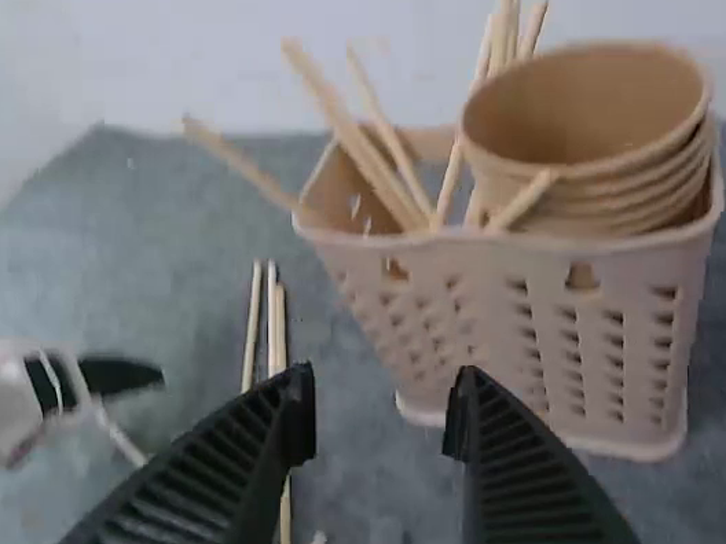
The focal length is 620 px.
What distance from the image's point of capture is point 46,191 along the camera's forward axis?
640 mm

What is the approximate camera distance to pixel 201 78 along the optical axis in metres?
0.598

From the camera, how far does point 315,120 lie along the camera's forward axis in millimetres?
584

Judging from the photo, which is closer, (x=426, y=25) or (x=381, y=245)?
(x=381, y=245)

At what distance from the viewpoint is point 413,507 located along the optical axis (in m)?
0.315

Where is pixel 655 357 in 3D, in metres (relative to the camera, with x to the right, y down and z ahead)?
(0.110, 0.032, 0.235)

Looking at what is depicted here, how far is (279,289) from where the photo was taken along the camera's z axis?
43.4 cm

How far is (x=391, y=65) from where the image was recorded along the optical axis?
0.504 metres

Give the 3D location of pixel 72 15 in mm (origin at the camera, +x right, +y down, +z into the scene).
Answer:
(-281, -248, 595)

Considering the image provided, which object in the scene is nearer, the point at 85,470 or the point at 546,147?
the point at 546,147

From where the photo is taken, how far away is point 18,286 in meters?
0.542

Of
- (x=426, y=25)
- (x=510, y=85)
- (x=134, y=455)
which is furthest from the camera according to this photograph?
(x=426, y=25)

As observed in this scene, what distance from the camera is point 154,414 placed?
0.394m

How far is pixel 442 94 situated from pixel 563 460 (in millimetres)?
450

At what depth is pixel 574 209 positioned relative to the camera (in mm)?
190

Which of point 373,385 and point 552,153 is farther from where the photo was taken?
point 373,385

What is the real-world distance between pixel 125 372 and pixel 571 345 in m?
0.236

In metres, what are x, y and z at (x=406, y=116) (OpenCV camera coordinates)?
(0.038, -0.137, 0.540)

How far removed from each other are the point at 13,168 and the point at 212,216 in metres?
0.503

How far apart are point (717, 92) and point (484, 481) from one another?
436mm

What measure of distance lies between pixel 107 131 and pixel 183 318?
1.115 ft

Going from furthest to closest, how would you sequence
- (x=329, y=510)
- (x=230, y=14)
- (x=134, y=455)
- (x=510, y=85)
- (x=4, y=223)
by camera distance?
(x=4, y=223) > (x=230, y=14) > (x=134, y=455) > (x=329, y=510) > (x=510, y=85)

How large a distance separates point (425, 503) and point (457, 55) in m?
0.328
